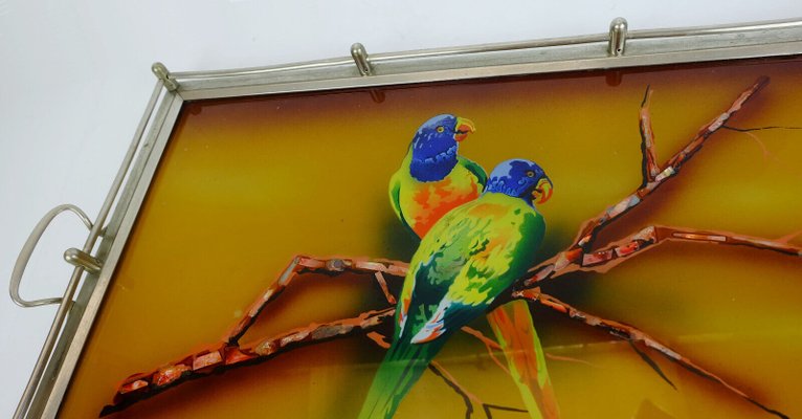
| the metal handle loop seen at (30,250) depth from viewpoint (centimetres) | 70 |
